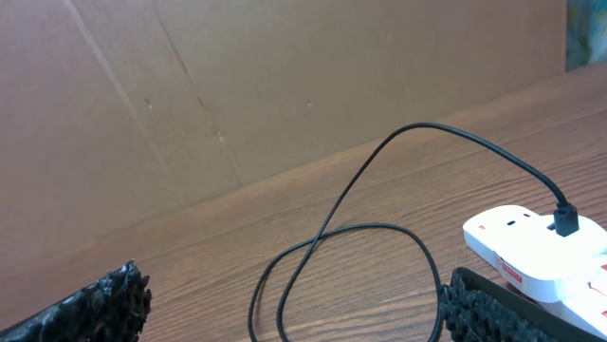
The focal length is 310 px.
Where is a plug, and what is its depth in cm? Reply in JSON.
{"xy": [565, 213], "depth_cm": 21.3}
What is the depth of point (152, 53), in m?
0.557
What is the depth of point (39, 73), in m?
0.570
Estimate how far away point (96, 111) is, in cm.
59.9
